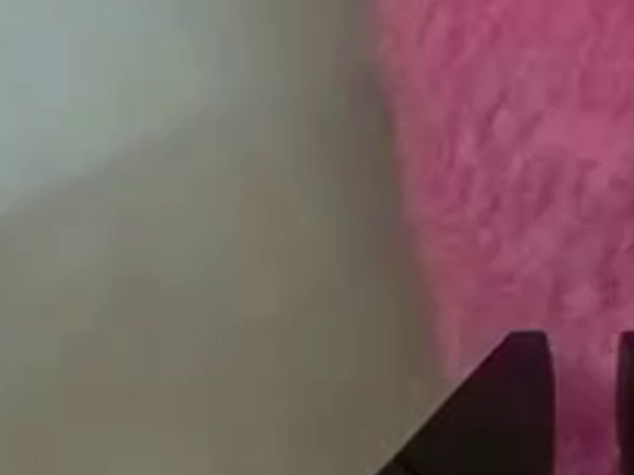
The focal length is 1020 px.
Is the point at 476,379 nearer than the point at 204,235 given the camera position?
Yes

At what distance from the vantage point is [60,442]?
0.446 feet

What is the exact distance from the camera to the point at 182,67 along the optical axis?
0.133m

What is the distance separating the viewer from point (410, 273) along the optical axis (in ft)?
0.432

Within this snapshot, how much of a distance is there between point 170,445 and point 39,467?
0.016 meters

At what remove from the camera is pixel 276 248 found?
133 mm

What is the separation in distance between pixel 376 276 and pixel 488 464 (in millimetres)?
60

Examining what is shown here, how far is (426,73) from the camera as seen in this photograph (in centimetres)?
12.1

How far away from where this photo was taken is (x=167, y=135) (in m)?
0.134

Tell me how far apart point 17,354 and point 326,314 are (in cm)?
3.9

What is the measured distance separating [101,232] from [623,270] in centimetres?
6.6

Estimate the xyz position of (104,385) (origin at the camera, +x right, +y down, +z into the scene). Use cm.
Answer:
(-2.6, 1.8, 13.5)

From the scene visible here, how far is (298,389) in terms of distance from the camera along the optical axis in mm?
133

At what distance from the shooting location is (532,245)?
0.121m

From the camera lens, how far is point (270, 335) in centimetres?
13.4

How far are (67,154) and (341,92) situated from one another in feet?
0.116

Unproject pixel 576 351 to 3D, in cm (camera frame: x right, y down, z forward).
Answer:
(3.2, 1.4, 12.1)

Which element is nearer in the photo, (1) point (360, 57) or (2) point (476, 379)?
(2) point (476, 379)

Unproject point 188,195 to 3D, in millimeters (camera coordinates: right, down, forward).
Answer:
(-15, -5, 134)
